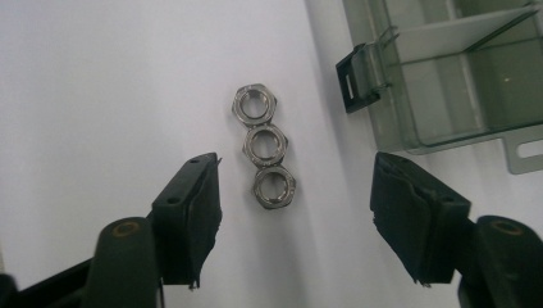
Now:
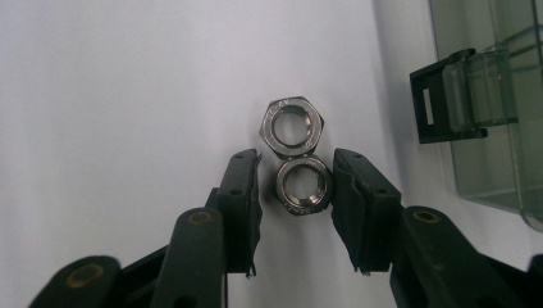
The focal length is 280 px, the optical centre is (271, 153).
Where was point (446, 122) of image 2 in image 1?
[357, 93]
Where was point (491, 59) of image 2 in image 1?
[373, 49]
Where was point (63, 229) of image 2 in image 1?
[83, 191]
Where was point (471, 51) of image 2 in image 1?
[363, 44]
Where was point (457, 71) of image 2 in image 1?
[357, 58]
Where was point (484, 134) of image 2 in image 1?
[378, 97]
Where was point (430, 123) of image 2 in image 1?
[352, 98]
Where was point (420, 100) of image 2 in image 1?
[344, 83]
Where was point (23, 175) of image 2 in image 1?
[51, 151]
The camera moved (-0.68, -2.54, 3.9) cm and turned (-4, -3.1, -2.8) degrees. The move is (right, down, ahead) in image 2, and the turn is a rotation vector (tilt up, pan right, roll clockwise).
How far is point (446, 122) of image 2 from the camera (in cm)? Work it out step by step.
In image 1: (357, 93)
Lens distortion: small
With the camera's turn undone = (357, 93) rotated by (4, 3.1, 2.8) degrees = (379, 76)
Disparity in x = 379 - 446 = -67 px
Pixels from centre = 379 - 271 = 108 px
Depth = (focal length · move right - pixels from centre · move ahead) / disparity = (280 · (-0.68) - 108 · 3.9) / (-67) = (-190.4 - 421.2) / (-67) = -611.6 / (-67) = 9.1 cm
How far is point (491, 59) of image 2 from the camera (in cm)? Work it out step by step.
In image 1: (373, 49)
Lens distortion: small
With the camera's turn undone = (373, 49) rotated by (4, 3.1, 2.8) degrees = (400, 29)
Disparity in x = 400 - 491 = -91 px
Pixels from centre = 400 - 271 = 129 px
Depth = (focal length · move right - pixels from centre · move ahead) / disparity = (280 · (-0.68) - 129 · 3.9) / (-91) = (-190.4 - 503.1) / (-91) = -693.5 / (-91) = 7.6 cm
